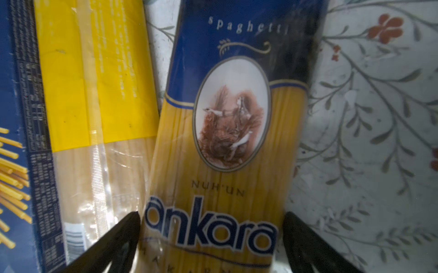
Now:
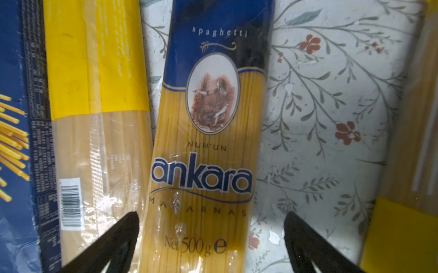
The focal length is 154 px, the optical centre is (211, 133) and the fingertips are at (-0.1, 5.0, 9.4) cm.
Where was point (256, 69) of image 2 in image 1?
[295, 84]
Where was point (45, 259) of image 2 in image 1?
out of view
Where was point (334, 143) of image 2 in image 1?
[427, 177]
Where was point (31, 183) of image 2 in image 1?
[34, 227]
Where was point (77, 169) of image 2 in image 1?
[80, 214]
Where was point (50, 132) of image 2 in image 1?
[53, 164]
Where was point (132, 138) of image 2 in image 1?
[142, 172]
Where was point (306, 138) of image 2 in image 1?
[381, 170]
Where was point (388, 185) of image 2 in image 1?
out of view
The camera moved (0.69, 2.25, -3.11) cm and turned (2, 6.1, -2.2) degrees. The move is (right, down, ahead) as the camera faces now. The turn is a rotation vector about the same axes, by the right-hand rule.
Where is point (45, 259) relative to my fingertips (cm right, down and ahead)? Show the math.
Same point in image 1: out of view, so can't triangulate
Estimated depth ≈ 12.2 cm
Right of the camera ≈ -13.2 cm
Down from the camera ≈ 9.5 cm
Offset = (right, down, depth) - fingertips = (-13.2, 9.5, 12.2) - (-0.1, 5.0, 9.4) = (-13.1, 4.5, 2.8) cm
Between the fingers? no
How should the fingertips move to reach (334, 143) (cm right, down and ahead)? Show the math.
Same point in image 1: (427, 177)
Lens distortion: small
Without the rotation = (427, 177) rotated by (-2, -6.1, 2.2) degrees = (385, 184)
Disparity in x = 385 - 334 = 51 px
Pixels from centre = 385 - 211 = 174 px
Depth = (focal length · move right - pixels from centre · move ahead) / disparity = (154 · 0.69 - 174 · (-3.11)) / 51 = (106.26 - (-541.14)) / 51 = 647.4 / 51 = 12.7 cm
Right of the camera = (x - centre x) · depth / focal length = (334 - 211) · 12.7 / 154 = 10.1 cm
Down from the camera = (y - centre y) · depth / focal length = (143 - 133) · 12.7 / 154 = 0.8 cm
Offset = (right, down, depth) - fingertips = (10.1, 0.8, 12.7) - (-0.1, 5.0, 9.4) = (10.2, -4.2, 3.3) cm
Between the fingers? no
